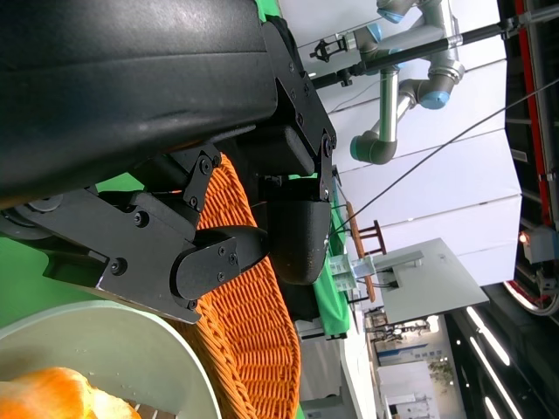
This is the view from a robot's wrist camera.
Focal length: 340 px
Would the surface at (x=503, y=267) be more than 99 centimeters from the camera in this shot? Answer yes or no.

yes

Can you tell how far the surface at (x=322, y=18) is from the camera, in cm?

165.4 centimeters

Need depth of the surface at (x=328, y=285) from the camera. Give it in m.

0.909 meters

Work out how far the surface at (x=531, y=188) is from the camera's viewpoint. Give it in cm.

398.1 centimeters

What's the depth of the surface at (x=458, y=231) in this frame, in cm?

197.3 centimeters

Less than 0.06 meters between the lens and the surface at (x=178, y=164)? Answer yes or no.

no

